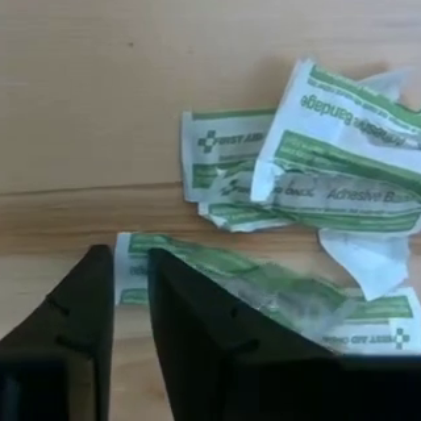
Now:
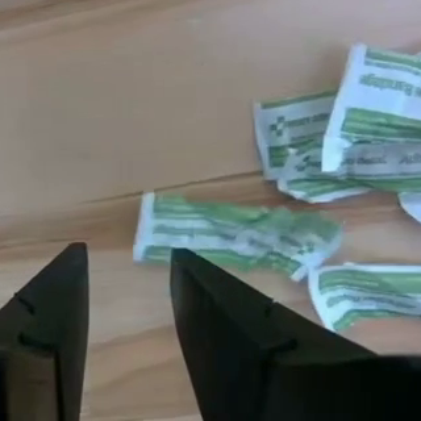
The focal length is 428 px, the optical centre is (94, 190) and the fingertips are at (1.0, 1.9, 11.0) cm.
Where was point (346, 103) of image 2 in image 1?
[284, 125]
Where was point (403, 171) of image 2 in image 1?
[328, 207]
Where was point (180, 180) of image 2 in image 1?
[83, 184]
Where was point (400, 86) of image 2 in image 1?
[340, 113]
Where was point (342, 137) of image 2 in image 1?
[275, 163]
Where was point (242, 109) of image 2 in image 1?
[169, 115]
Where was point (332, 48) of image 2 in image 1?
[274, 58]
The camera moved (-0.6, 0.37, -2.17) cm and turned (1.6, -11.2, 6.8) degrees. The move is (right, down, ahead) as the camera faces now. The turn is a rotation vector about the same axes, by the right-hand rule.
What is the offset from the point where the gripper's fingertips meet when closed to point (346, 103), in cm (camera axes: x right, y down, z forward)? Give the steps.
Same point in image 1: (284, 125)
Lens distortion: small
With the camera's turn undone = (284, 125) rotated by (-1.6, 11.2, -6.8) degrees = (384, 101)
Parallax in x = 384 - 346 = 38 px
Pixels from centre = 384 - 94 = 290 px
Depth = (focal length × move right - pixels from centre × move ahead) / parallax = (428 × (-0.6) - 290 × (-2.17)) / 38 = (-256.8 - (-629.3)) / 38 = 372.5 / 38 = 9.8 cm
Right of the camera = (x - centre x) × depth / focal length = (346 - 94) × 9.8 / 428 = 5.8 cm
Down from the camera = (y - centre y) × depth / focal length = (103 - 190) × 9.8 / 428 = -2.0 cm
From the fingertips = (right, down, depth) - fingertips = (5.8, -2.0, 9.8) - (1.0, 1.9, 11.0) = (4.8, -3.9, -1.2) cm
Is that point where the fingertips would close? no
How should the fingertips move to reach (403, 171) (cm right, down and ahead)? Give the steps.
Same point in image 1: (328, 207)
Lens distortion: small
With the camera's turn undone = (328, 207) rotated by (-1.6, 11.2, -6.8) degrees = (453, 185)
Parallax in x = 453 - 403 = 50 px
Pixels from centre = 453 - 94 = 359 px
Depth = (focal length × move right - pixels from centre × move ahead) / parallax = (428 × (-0.6) - 359 × (-2.17)) / 50 = (-256.8 - (-779.03)) / 50 = 522.23 / 50 = 10.4 cm
Right of the camera = (x - centre x) × depth / focal length = (403 - 94) × 10.4 / 428 = 7.5 cm
Down from the camera = (y - centre y) × depth / focal length = (171 - 190) × 10.4 / 428 = -0.5 cm
From the fingertips = (right, down, depth) - fingertips = (7.5, -0.5, 10.4) - (1.0, 1.9, 11.0) = (6.5, -2.4, -0.6) cm
Is that point where the fingertips would close? no
